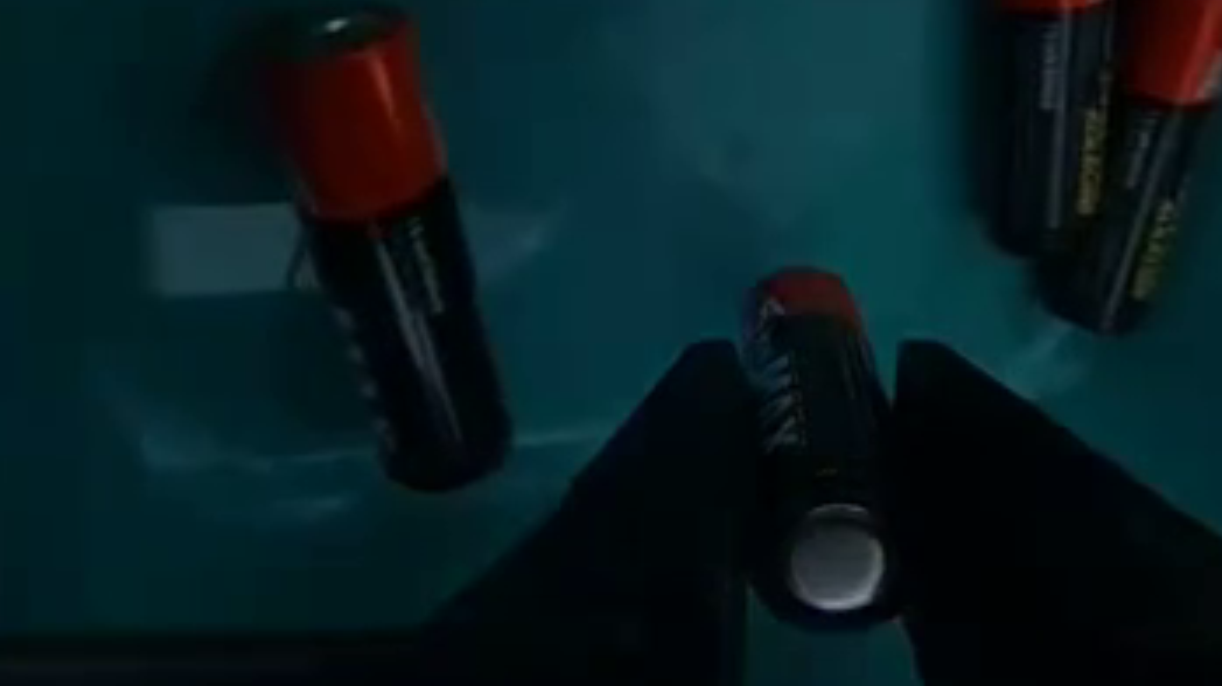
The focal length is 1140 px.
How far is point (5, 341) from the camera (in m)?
0.10
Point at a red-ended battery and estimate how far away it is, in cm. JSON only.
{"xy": [1178, 19], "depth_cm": 13.8}
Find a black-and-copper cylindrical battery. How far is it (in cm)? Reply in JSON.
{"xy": [355, 120], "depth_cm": 9.8}
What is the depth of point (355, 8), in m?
0.10
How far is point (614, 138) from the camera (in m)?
0.12
